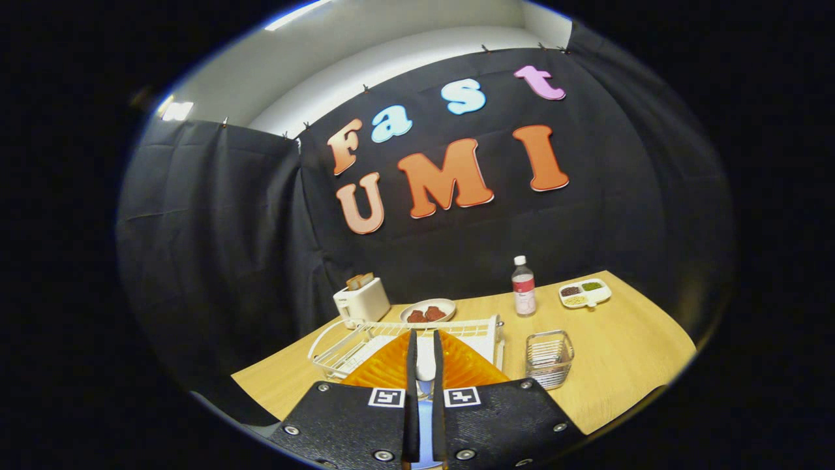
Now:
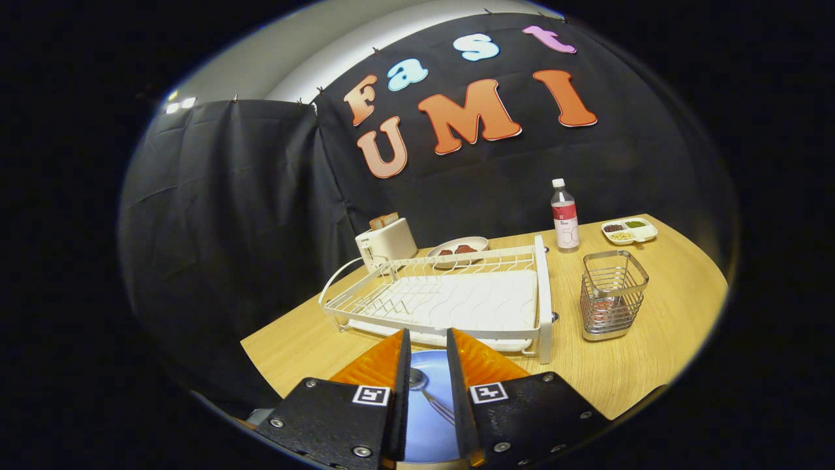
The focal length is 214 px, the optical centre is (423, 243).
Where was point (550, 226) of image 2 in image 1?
[512, 291]
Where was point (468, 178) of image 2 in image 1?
[439, 241]
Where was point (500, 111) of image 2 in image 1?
[475, 175]
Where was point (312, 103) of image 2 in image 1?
[296, 139]
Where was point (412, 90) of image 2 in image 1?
[394, 143]
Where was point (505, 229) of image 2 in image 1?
[472, 290]
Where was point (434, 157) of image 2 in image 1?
[409, 220]
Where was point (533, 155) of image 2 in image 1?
[501, 221]
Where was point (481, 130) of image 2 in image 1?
[455, 195]
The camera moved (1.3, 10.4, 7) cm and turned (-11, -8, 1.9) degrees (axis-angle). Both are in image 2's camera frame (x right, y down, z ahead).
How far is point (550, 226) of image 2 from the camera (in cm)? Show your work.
In image 1: (512, 291)
Lens distortion: too large to triangulate
Estimated depth ≈ 68.0 cm
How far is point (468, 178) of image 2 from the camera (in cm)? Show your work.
In image 1: (439, 241)
Lens distortion: too large to triangulate
Estimated depth ≈ 76.8 cm
